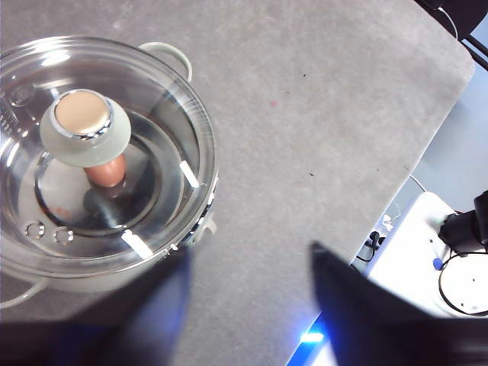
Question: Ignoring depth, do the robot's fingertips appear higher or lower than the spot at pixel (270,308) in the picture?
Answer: Higher

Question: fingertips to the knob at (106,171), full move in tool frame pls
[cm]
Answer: 16.0 cm to the left, 5.2 cm down, 25.3 cm forward

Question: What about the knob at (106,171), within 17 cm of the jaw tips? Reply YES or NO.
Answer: NO

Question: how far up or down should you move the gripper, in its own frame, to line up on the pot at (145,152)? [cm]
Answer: 5.2 cm down

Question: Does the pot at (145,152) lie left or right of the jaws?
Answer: Left

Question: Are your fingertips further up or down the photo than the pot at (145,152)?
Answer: Down

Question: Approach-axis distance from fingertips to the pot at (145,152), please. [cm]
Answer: 33.4 cm

